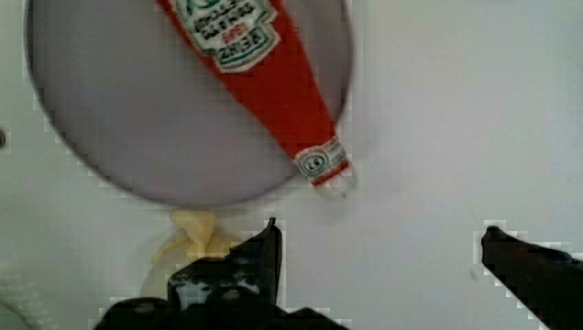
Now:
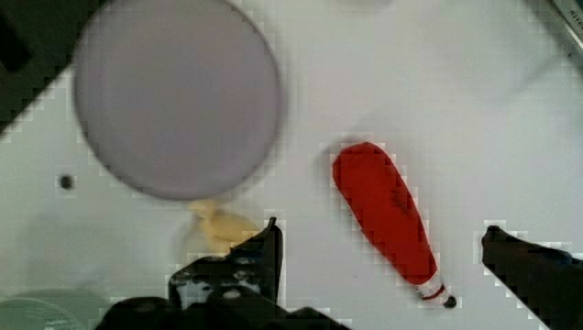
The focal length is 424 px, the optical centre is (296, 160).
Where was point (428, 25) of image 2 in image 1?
out of view
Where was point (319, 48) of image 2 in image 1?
out of view
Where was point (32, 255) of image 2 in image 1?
out of view
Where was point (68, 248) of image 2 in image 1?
out of view
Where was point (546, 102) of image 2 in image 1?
out of view
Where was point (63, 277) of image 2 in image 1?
out of view
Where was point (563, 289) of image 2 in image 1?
on the gripper
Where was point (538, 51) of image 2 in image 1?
out of view
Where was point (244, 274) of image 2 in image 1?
on the gripper
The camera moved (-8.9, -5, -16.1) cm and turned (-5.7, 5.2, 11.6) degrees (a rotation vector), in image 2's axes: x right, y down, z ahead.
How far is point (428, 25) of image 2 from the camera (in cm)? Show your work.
Match in image 1: out of view, so can't triangulate
Depth by eye ~ 47.4 cm
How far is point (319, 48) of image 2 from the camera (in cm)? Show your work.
Match in image 1: out of view, so can't triangulate
Depth by eye ~ 47.0 cm
